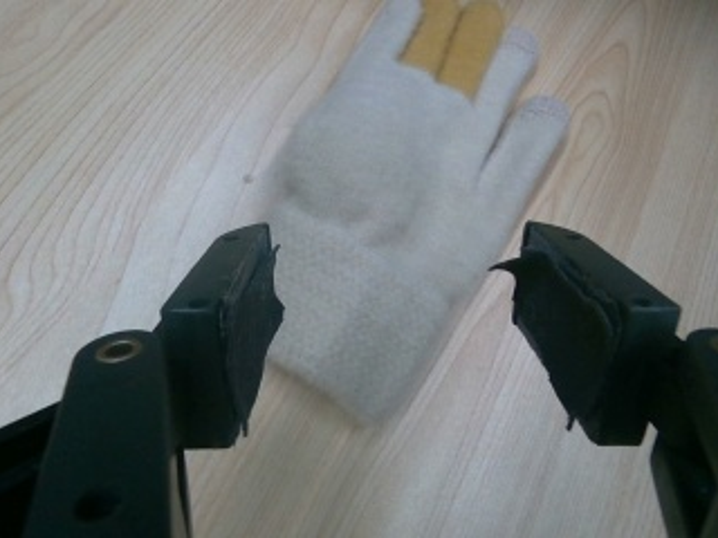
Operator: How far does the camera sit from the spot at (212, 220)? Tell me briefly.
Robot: Roughly 18.9 centimeters from the viewpoint.
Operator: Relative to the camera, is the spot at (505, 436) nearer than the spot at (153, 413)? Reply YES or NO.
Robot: NO
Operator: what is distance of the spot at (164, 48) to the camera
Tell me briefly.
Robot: About 21.8 centimeters.
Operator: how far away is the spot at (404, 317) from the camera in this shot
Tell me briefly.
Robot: Looks like 16.9 centimeters.
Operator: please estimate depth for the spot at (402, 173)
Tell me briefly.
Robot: Depth: 18.6 centimeters.
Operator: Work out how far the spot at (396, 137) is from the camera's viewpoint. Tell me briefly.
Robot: Looks like 18.8 centimeters.
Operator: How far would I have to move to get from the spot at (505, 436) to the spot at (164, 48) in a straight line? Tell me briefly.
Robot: Roughly 21.6 centimeters in a straight line.
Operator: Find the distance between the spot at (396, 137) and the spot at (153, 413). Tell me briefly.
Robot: ~15.0 centimeters
